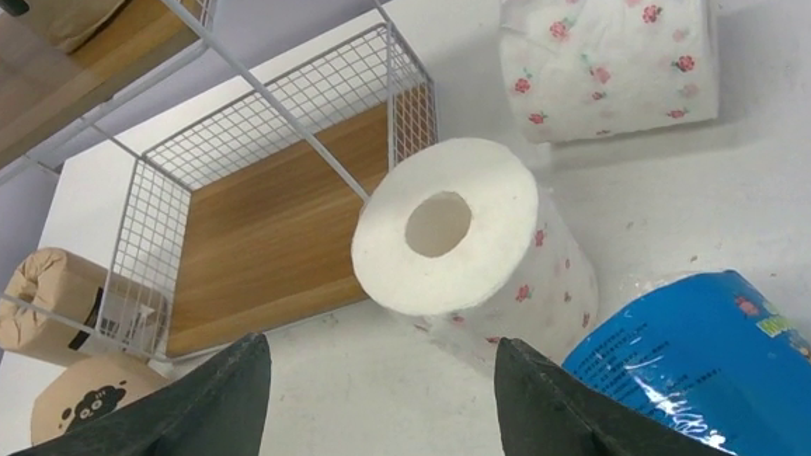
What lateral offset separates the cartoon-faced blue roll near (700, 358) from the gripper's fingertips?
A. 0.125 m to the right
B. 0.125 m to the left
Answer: A
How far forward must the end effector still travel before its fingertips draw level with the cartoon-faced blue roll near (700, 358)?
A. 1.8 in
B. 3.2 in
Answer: A
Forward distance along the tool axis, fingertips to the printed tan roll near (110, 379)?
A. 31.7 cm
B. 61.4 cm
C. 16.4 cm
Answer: C
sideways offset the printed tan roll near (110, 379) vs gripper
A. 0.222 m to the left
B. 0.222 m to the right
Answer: A
